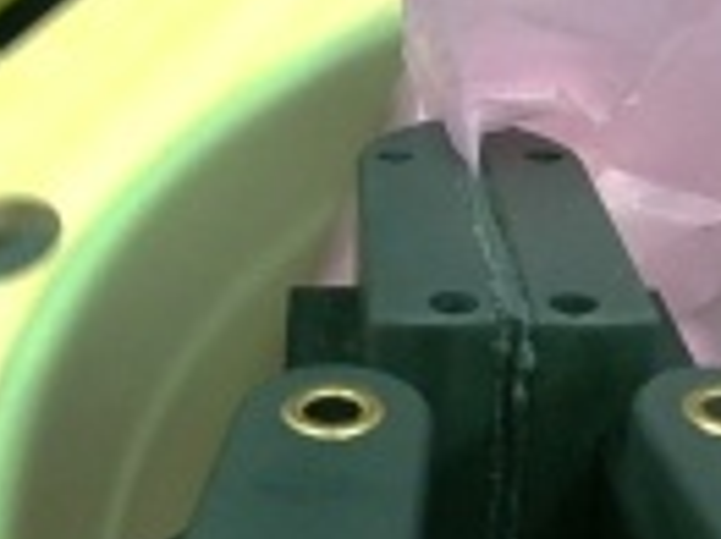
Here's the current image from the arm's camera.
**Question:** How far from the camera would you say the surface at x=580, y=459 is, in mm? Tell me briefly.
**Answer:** Depth: 87 millimetres.

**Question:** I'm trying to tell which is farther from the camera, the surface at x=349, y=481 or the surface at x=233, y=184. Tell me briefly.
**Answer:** Probably the surface at x=233, y=184.

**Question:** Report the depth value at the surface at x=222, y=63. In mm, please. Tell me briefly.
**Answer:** Roughly 543 millimetres.

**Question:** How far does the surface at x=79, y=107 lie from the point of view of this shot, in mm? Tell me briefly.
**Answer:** Approximately 528 millimetres.

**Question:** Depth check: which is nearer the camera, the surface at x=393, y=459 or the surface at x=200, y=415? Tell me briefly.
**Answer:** The surface at x=393, y=459 is closer.

